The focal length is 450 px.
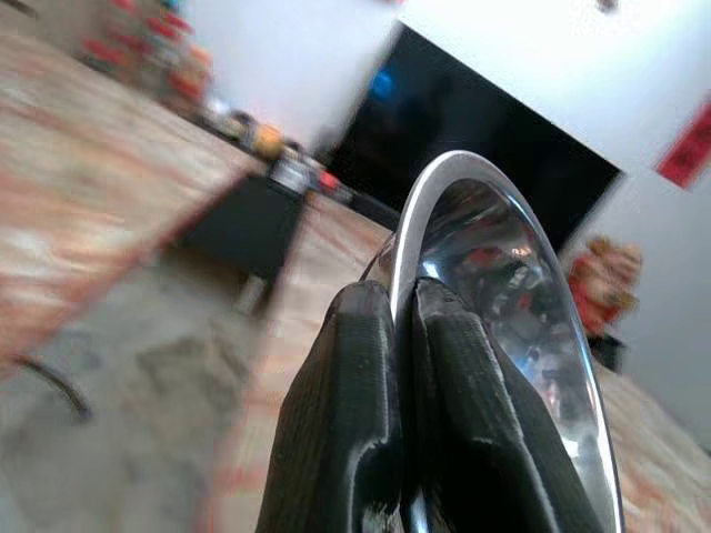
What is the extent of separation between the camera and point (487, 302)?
195mm

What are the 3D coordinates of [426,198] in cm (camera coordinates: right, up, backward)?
(1.7, 1.7, -11.1)

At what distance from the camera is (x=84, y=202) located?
453mm

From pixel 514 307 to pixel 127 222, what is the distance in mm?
410

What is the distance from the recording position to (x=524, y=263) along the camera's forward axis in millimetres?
197

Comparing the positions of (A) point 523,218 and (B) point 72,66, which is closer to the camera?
(A) point 523,218

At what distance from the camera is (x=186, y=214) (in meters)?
0.56

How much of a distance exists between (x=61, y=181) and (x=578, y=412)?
51.0 cm

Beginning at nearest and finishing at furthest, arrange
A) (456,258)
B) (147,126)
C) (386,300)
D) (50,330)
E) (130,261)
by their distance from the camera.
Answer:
(386,300)
(456,258)
(50,330)
(130,261)
(147,126)

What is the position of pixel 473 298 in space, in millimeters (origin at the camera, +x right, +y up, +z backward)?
(49, -13, -190)

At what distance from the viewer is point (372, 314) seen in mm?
75

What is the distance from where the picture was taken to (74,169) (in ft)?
1.66

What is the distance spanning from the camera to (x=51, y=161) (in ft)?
1.62

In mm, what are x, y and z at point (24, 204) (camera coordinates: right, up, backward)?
(-294, 55, -395)

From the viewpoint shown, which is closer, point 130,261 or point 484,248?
point 484,248

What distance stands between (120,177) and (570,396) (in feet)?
1.81

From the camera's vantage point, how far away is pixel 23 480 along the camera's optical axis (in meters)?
0.88

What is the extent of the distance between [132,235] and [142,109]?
55.7 cm

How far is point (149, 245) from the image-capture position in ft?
1.47

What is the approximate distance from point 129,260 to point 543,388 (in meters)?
0.36

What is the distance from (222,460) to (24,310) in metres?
0.16

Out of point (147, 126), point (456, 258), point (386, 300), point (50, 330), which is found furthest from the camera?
point (147, 126)

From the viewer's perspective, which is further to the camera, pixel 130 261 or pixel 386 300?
pixel 130 261
